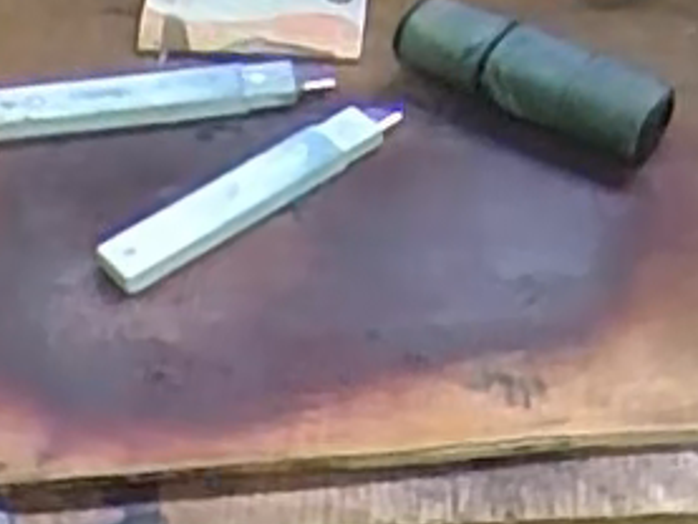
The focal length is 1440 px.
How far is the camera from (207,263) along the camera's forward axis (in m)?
0.377

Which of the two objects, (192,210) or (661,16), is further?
(661,16)

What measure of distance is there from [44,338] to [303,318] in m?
0.062

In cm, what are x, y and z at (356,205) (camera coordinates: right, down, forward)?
(0.2, -1.6, 39.6)

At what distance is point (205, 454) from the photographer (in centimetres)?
34.0

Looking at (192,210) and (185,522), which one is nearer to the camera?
(185,522)

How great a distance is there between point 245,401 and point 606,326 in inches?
3.62

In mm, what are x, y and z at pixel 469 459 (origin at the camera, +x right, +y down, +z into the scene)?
(29, 47, 341)

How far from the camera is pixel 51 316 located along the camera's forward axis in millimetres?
368

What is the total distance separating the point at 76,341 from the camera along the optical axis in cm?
36.3

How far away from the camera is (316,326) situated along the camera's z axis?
0.365 m

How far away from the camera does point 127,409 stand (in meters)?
0.349

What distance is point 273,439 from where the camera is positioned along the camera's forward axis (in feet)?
1.117

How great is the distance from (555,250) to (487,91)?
56 mm

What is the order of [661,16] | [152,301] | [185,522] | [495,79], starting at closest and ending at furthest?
[185,522] → [152,301] → [495,79] → [661,16]

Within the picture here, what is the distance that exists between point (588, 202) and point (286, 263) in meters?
0.085

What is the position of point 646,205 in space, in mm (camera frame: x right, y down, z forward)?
(82, -16, 394)

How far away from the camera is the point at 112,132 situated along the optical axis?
407 mm

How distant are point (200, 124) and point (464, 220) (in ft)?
0.258

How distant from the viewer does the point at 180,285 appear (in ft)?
1.221

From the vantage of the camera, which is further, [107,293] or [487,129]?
[487,129]

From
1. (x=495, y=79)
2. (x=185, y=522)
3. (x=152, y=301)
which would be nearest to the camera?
(x=185, y=522)

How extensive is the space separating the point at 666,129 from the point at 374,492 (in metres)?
0.141
